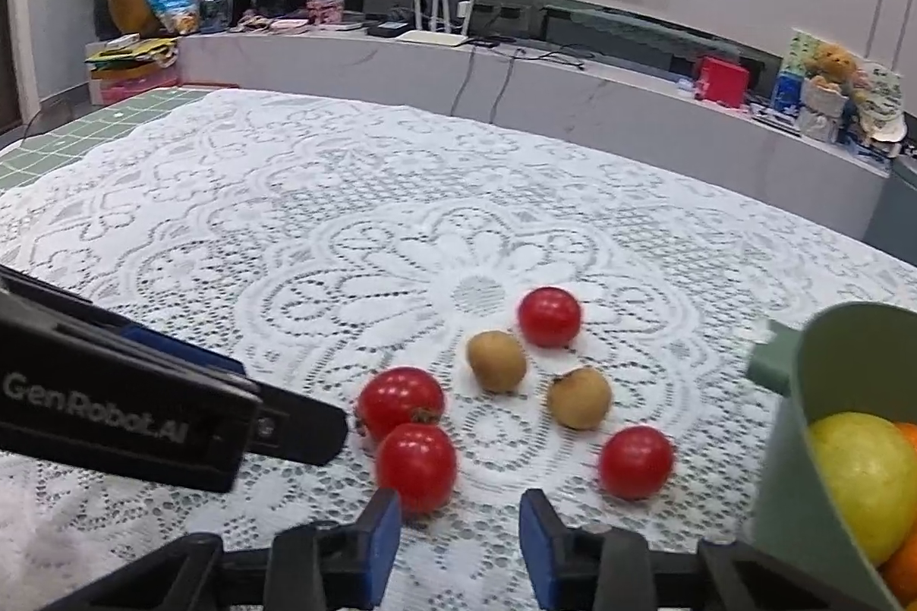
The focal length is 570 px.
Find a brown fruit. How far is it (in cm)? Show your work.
Pixel: (578, 397)
Edge pixels: (565, 427), (595, 368)
Apparent span = sqrt((595 - 565)^2 + (427 - 368)^2) = 66 px
Real span: about 2.8 cm
Distance from the camera = focal length * real span / apparent span = 570 * 2.8 / 66 = 24.2 cm
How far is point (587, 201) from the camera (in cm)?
43.3
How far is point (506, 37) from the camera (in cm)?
158.8
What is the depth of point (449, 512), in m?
0.206
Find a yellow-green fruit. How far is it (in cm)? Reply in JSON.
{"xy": [863, 486], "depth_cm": 15.8}
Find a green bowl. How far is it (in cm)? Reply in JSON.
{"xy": [786, 502], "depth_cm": 14.5}
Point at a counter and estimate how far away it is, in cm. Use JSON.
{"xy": [546, 84], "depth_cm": 143.0}
